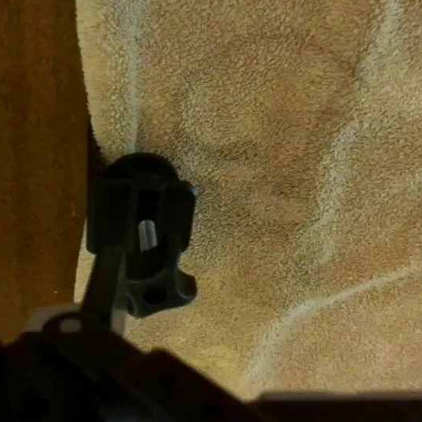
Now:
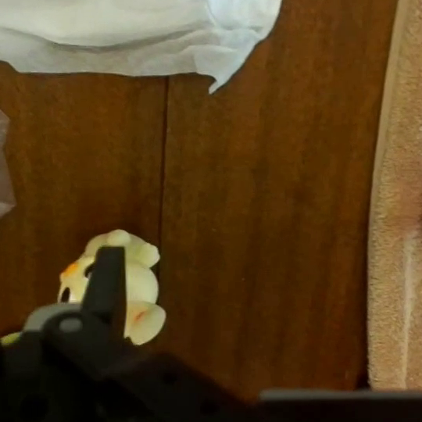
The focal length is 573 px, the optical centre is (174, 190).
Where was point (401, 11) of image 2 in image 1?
out of view
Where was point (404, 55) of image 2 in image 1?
out of view
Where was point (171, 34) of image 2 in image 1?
out of view
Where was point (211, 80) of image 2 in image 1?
out of view
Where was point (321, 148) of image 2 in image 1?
out of view
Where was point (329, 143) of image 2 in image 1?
out of view
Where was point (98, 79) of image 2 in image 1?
out of view
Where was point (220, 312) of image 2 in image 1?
out of view
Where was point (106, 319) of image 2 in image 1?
on the gripper
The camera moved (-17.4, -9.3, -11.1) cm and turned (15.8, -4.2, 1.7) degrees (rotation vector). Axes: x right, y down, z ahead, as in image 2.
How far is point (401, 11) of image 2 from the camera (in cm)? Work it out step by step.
Match in image 1: out of view, so can't triangulate
Estimated depth ≈ 34.9 cm
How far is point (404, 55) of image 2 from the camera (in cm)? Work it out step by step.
Match in image 1: out of view, so can't triangulate
Estimated depth ≈ 35.8 cm
